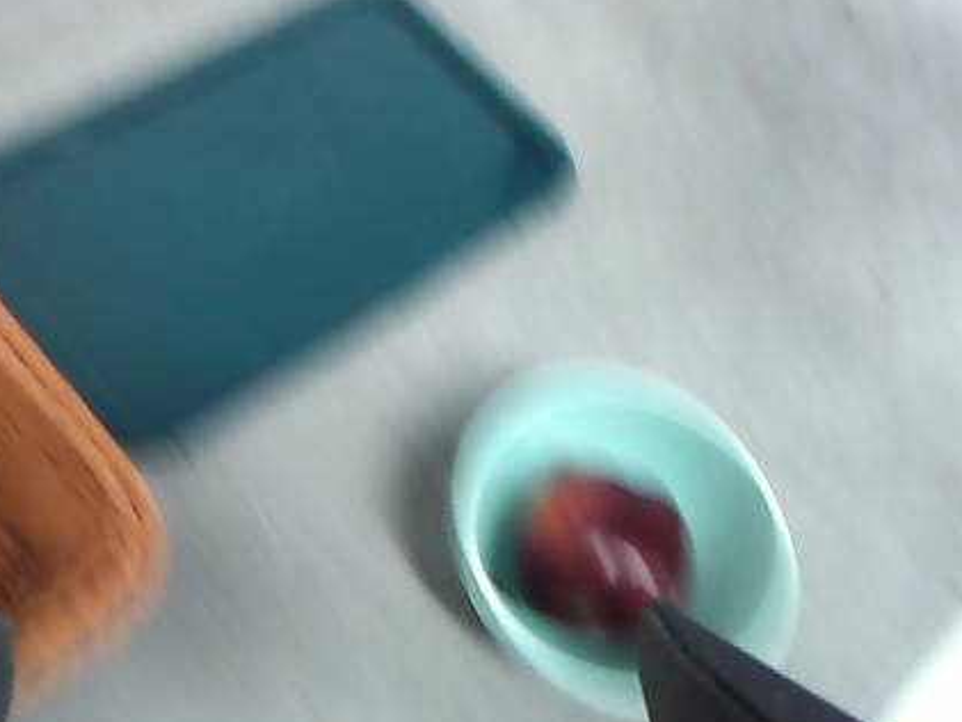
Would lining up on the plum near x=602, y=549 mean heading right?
Yes.
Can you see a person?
No.
